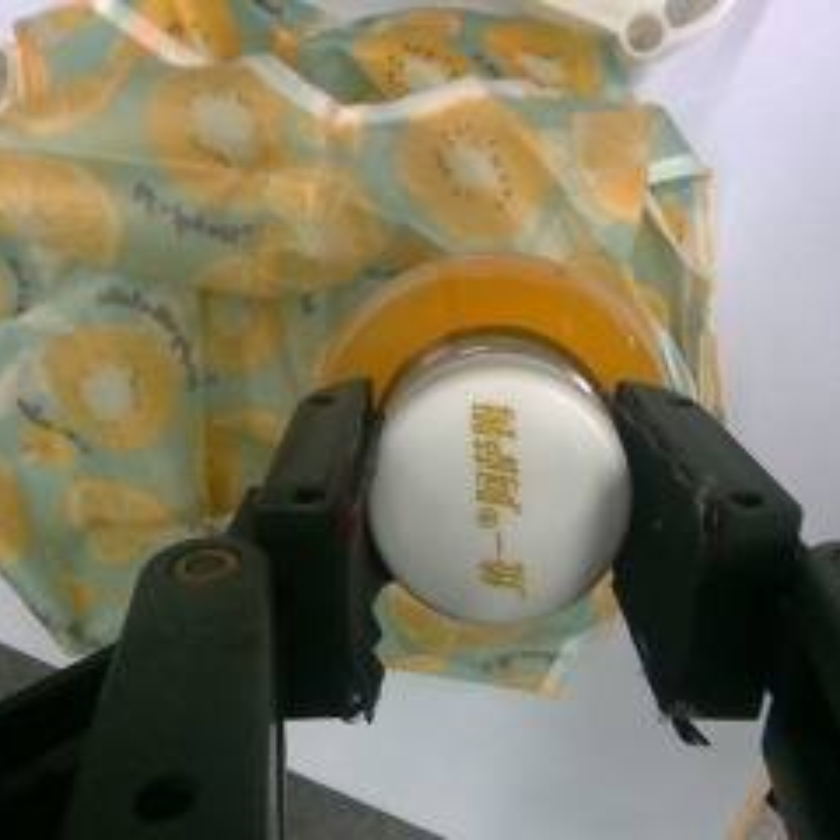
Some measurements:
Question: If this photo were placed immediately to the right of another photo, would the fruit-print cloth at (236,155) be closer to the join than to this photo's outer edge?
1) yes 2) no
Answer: 1

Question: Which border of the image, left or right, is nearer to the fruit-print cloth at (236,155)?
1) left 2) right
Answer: 1

